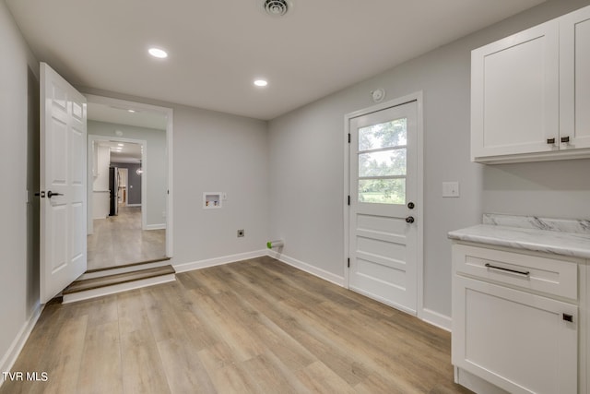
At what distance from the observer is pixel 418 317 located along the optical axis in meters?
2.32

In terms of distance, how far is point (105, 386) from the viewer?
153cm

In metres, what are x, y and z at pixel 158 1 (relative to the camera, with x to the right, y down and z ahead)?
(-0.89, -1.27, 1.65)

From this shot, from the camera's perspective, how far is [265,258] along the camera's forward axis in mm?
4270

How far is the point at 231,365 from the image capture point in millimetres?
1714

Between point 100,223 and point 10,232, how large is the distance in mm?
6069

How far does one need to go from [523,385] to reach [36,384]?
2729mm

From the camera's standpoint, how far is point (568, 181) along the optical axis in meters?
1.58

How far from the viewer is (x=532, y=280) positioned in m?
1.25

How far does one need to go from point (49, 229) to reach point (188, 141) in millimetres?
1932

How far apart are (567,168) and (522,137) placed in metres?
0.38

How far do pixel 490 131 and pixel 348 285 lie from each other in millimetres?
2105

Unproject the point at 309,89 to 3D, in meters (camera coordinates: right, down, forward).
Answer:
(0.17, -1.31, 3.09)

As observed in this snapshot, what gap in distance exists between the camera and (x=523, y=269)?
128 centimetres

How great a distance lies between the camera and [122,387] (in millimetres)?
1522

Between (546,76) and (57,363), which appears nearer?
(546,76)

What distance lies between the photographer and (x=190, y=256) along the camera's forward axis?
3.71 metres

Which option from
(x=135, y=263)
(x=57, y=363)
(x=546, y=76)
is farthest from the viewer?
(x=135, y=263)

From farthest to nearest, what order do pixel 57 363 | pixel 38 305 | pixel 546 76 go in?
pixel 38 305 → pixel 57 363 → pixel 546 76

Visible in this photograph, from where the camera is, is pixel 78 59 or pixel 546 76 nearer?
pixel 546 76

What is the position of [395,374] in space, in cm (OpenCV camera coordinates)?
(64, 113, 163)

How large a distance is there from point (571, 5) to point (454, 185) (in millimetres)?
1261

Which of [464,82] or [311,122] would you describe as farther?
[311,122]
